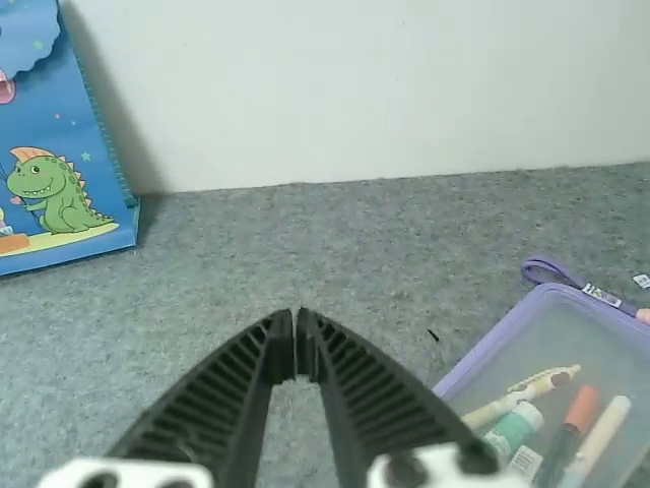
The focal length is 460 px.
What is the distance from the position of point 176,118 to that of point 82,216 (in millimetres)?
159

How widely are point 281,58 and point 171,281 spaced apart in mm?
278

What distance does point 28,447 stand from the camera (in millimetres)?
337

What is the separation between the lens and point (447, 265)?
42.3 cm

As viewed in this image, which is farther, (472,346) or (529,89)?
(529,89)

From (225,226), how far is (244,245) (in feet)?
0.13

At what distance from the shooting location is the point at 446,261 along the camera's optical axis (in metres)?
0.43

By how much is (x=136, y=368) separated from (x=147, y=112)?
327 millimetres

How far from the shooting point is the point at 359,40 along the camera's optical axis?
505mm

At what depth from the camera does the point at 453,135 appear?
562 mm

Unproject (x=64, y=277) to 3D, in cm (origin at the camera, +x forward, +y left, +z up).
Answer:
(45.2, 25.9, -3.3)

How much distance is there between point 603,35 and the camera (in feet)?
1.60

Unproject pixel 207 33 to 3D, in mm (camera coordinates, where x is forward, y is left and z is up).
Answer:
(509, 134, 232)

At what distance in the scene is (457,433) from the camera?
8.1 cm

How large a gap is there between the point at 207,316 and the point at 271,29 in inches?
12.49

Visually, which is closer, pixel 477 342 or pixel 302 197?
pixel 477 342

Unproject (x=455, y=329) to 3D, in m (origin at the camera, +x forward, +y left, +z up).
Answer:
(0.375, -0.103, -0.071)

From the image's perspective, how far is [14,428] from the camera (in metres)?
0.35

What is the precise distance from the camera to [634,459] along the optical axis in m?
0.30

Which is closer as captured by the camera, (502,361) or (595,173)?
(502,361)

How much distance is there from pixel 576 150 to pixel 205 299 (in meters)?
0.47
